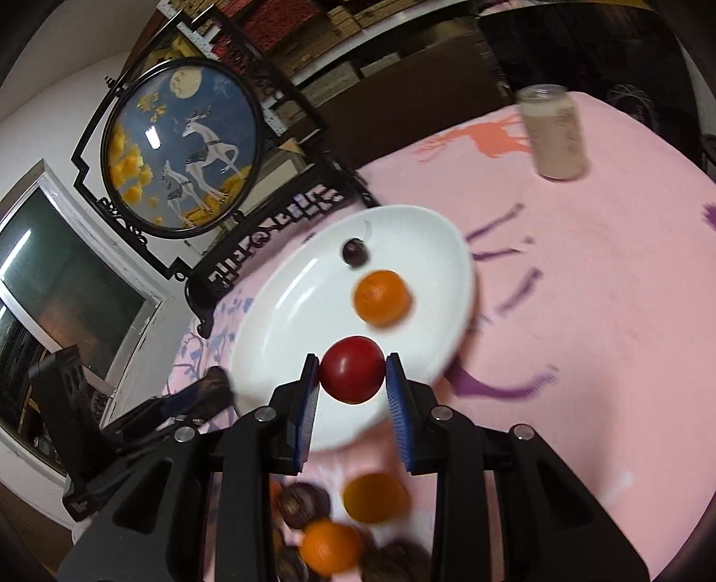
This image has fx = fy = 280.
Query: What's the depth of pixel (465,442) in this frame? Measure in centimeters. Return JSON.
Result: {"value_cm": 6.1}
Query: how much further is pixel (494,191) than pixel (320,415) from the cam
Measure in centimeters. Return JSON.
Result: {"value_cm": 5.1}
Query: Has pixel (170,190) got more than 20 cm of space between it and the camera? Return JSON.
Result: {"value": true}
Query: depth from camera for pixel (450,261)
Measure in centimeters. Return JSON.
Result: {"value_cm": 20.2}
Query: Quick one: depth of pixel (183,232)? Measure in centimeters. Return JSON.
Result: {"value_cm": 39.8}
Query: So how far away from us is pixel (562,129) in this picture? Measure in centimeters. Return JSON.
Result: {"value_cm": 15.9}
